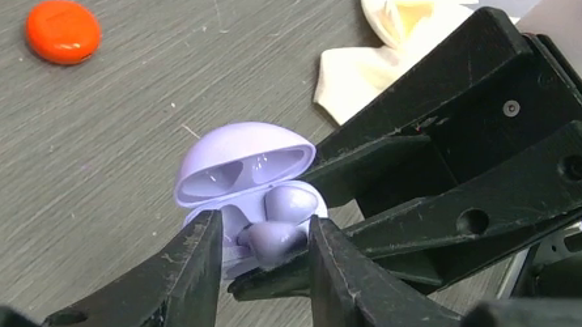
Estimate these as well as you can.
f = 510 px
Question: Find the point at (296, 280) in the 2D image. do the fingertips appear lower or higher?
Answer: higher

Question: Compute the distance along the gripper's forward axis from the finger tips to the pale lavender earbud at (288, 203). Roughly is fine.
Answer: 7 millimeters

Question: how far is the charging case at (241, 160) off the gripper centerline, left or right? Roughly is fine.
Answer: left 6 millimeters

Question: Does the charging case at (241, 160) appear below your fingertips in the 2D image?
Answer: no

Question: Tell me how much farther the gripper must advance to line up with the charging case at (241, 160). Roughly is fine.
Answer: 15 millimeters

